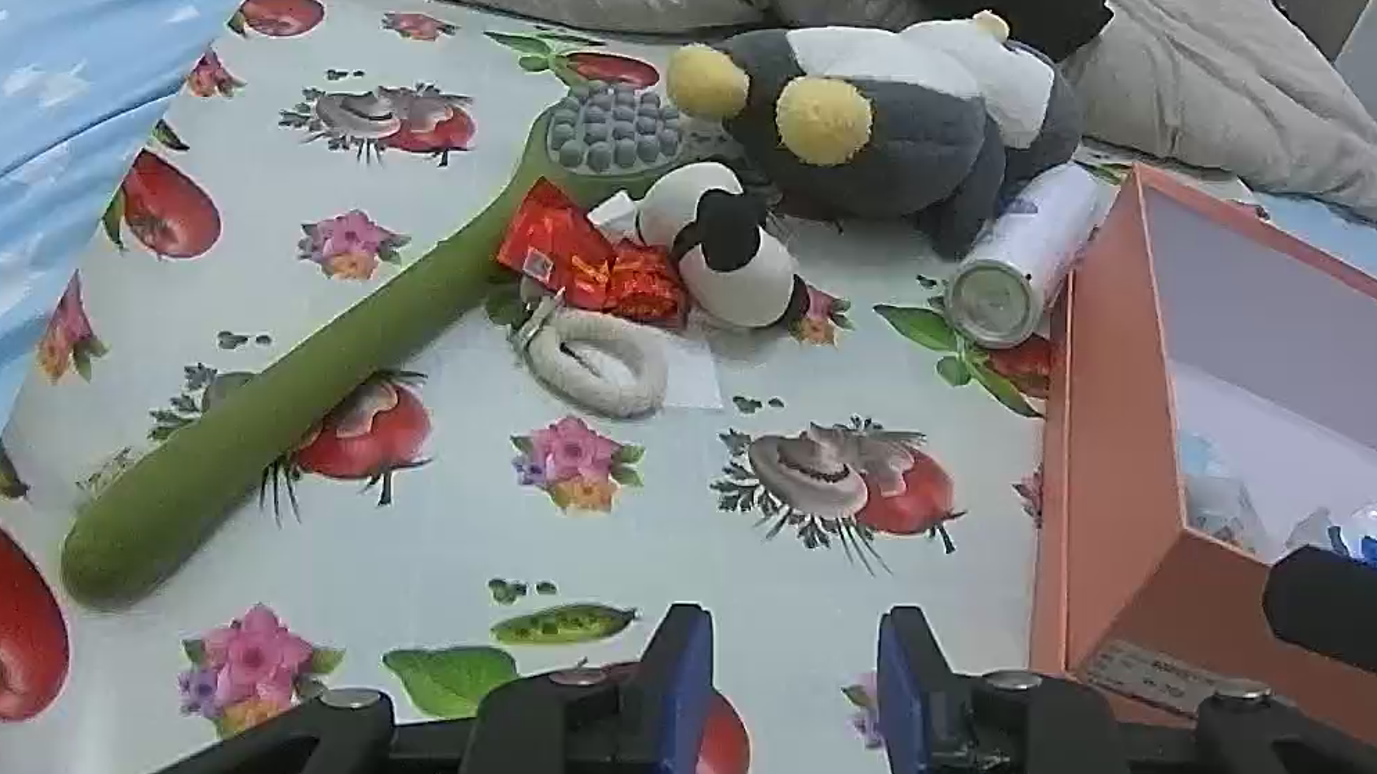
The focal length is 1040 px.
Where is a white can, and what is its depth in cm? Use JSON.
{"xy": [1023, 263], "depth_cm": 59.6}
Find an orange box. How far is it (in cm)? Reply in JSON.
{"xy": [1133, 519], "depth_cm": 39.0}
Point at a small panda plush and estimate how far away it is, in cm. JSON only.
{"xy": [732, 249], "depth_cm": 50.3}
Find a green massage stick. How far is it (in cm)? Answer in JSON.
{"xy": [316, 367], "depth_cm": 40.3}
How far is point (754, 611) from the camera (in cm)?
41.7
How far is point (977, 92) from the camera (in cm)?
67.2
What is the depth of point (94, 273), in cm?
38.0
